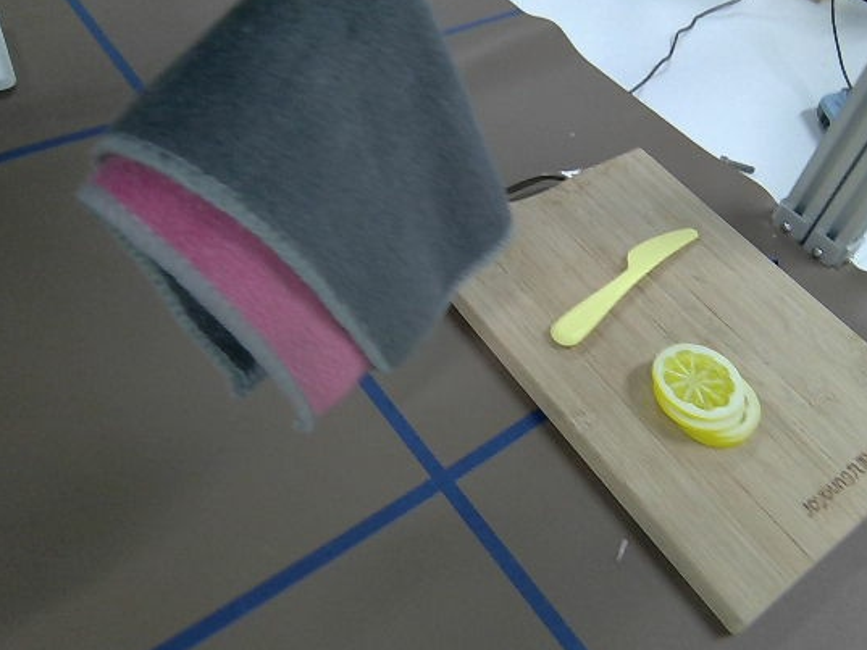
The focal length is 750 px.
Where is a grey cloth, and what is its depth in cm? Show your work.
Position in the image: (317, 118)
Edges: (214, 27), (488, 258)
Span in pixels = sqrt((488 - 214)^2 + (258 - 27)^2) = 358 px
Physical span ≈ 11.6 cm
Distance = focal length * physical span / span in pixels = 750 * 11.6 / 358 = 24.3 cm
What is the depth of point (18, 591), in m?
0.372
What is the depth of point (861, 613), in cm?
42.9
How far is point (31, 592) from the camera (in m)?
0.373
